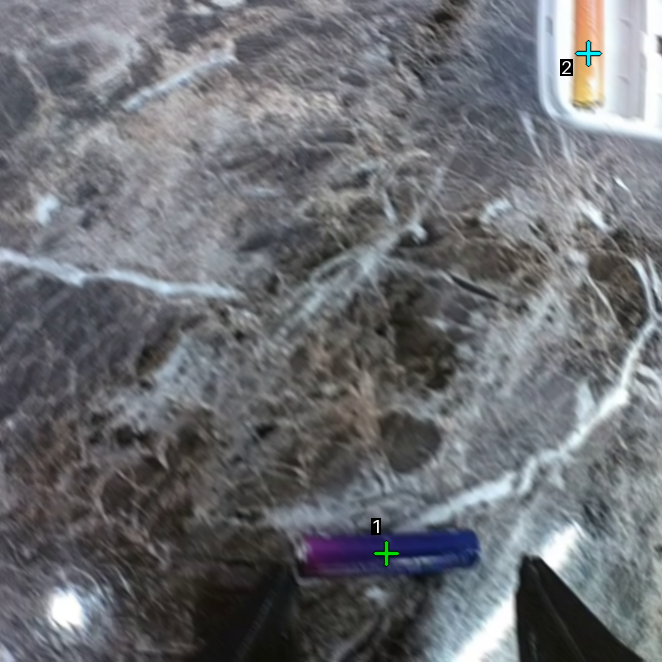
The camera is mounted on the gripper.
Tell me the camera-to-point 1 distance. ~98 millimetres
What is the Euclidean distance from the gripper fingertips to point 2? ~134 millimetres
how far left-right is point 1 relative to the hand 5 millimetres to the left
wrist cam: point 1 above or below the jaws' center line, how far 2 millimetres up
